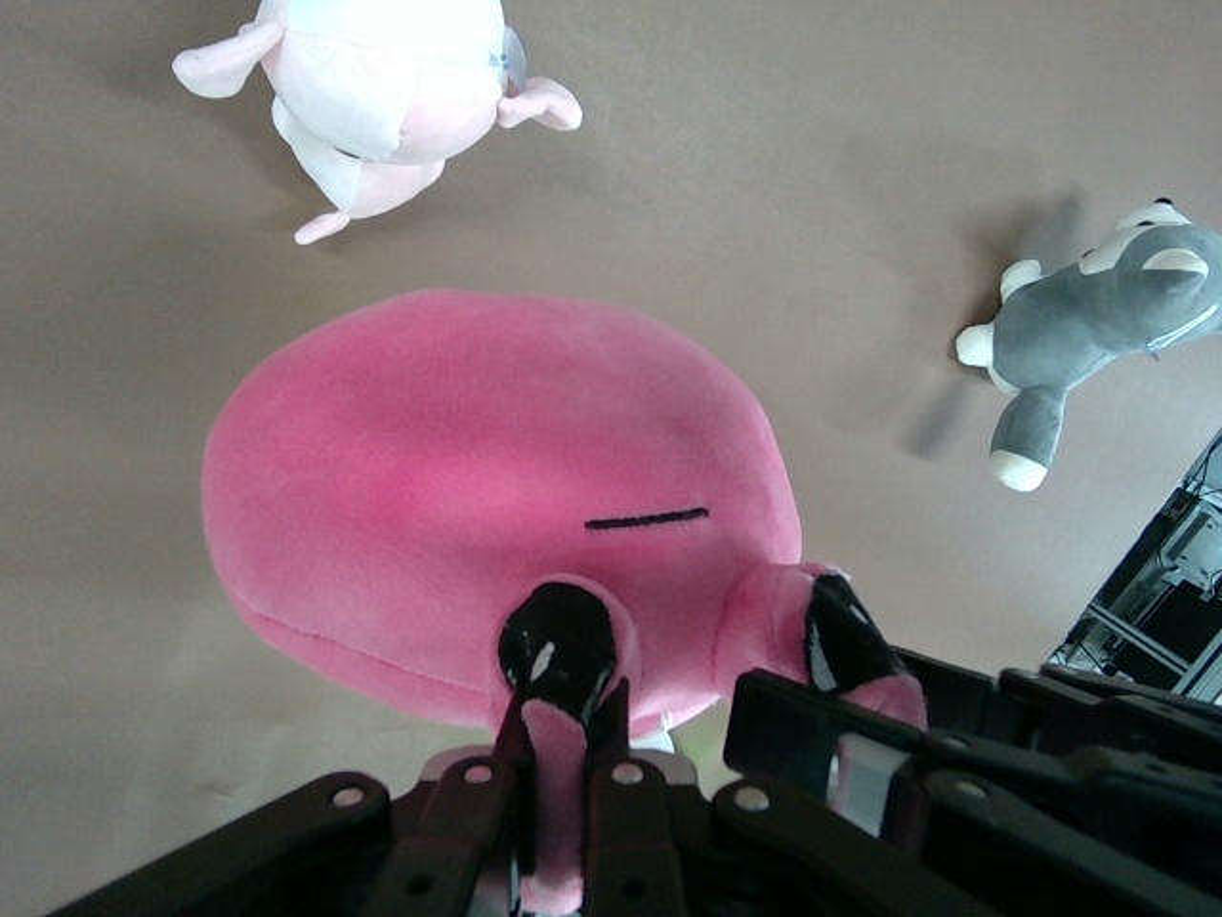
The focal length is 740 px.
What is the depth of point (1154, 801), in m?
0.118
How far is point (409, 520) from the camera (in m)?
0.170
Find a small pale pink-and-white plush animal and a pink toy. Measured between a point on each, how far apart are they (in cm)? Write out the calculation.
Small pale pink-and-white plush animal: at (388, 86), depth: about 29.6 cm
Pink toy: at (472, 495), depth: about 17.0 cm
Gap in the image plane: about 17.0 cm
Depth gap = 29.6 - 17.0 = 12.6 cm
Distance = sqrt(gap in the image plane^2 + depth gap^2) = sqrt(17.0^2 + 12.6^2) = 21.2 cm
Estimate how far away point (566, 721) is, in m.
0.129
